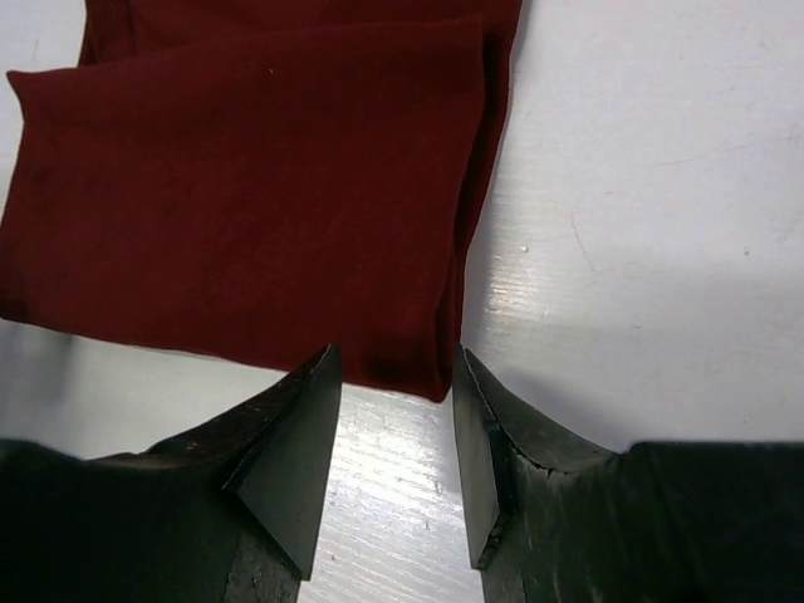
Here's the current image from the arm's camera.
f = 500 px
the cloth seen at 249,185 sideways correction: left: 63 millimetres
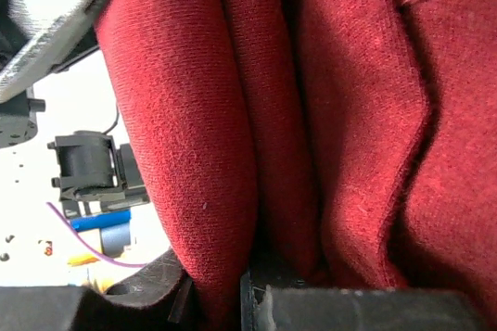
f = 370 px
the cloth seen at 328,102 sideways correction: right: 25 millimetres
